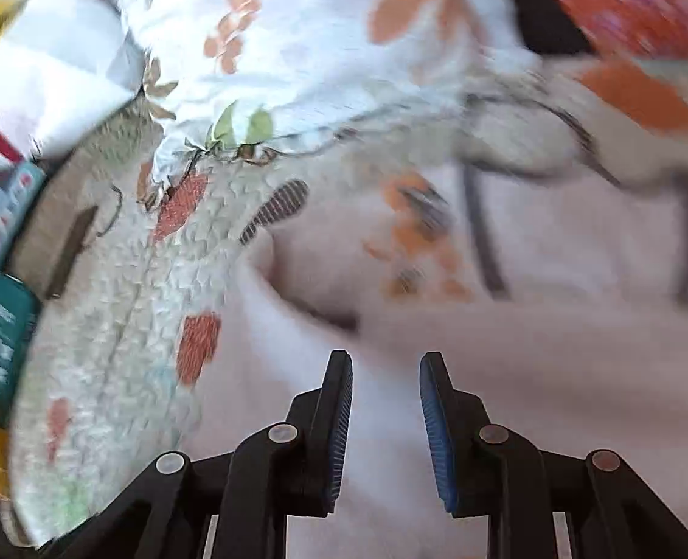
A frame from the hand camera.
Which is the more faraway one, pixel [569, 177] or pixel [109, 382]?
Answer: pixel [109, 382]
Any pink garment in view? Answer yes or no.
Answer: yes
